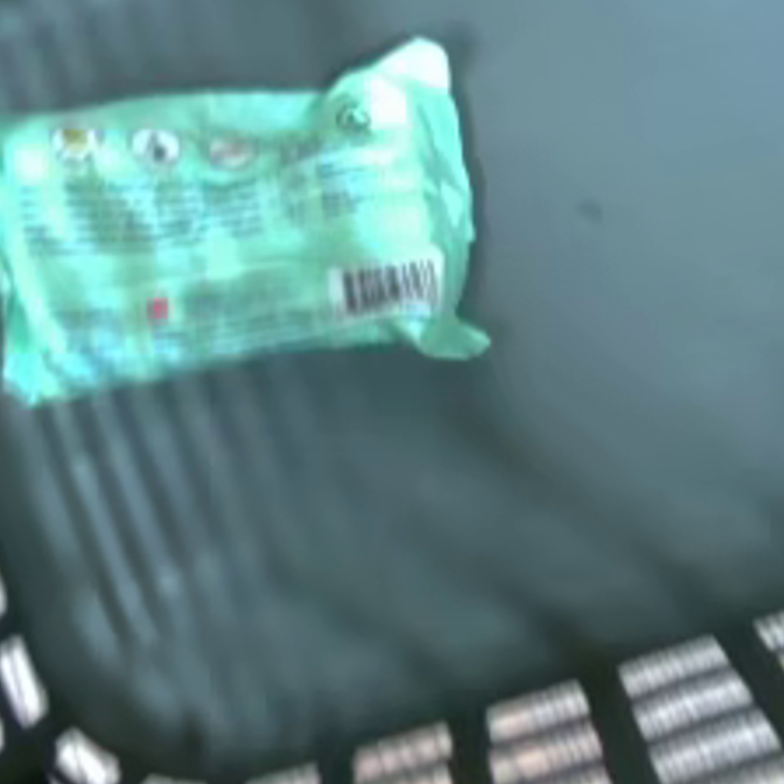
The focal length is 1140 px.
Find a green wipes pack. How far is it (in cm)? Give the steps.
Position in the image: (218, 225)
Edges: (212, 92), (247, 356)
Size in the image = √((247 - 212)² + (356 - 92)²) = 266 px
Physical size ≈ 7.0 cm
Depth = focal length · physical size / size in the image = 1140 · 7.0 / 266 = 30.0 cm
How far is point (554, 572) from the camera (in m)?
0.32
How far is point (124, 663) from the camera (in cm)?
32.3
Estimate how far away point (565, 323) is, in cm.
31.3
